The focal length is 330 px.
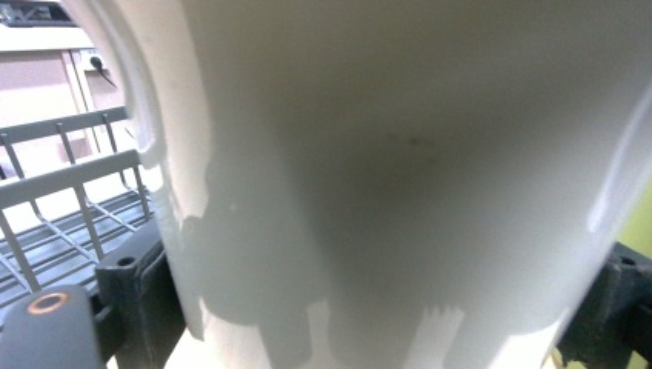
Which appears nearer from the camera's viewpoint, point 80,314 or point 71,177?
point 80,314

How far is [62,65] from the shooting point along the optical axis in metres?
1.294

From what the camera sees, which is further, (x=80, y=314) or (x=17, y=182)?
(x=17, y=182)

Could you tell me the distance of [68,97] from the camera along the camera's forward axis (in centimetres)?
133.7

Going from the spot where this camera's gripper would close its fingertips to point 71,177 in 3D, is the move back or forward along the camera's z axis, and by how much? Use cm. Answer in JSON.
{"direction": "forward", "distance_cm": 2.4}

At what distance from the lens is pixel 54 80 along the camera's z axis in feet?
4.222

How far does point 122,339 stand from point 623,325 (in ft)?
0.320

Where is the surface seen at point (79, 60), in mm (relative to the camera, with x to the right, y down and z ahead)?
(-986, -496, 1321)

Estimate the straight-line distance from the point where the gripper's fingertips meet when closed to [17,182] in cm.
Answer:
12.5

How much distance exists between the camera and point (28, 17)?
1.352 meters

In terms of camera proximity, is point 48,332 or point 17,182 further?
point 17,182

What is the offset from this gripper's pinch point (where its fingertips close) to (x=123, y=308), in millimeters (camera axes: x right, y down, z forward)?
(-48, 16, -50)

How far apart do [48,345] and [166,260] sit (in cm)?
2.3

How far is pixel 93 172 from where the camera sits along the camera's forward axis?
14.5 centimetres

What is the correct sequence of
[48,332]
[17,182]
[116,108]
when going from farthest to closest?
[116,108], [17,182], [48,332]

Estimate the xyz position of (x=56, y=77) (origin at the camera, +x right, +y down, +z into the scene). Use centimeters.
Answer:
(-105.2, -41.8, 129.0)

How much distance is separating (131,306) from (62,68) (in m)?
1.656

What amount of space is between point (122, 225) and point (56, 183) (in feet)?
0.312

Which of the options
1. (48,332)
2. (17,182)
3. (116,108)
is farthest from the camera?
(116,108)

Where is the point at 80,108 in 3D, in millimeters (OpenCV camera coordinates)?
(-1020, -318, 1375)

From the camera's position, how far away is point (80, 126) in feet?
0.725

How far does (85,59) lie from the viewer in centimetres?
133.8

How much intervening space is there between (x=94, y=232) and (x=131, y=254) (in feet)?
0.397

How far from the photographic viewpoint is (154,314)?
67 millimetres

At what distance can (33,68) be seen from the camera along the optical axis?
48.35 inches

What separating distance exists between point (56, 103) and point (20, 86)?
115mm
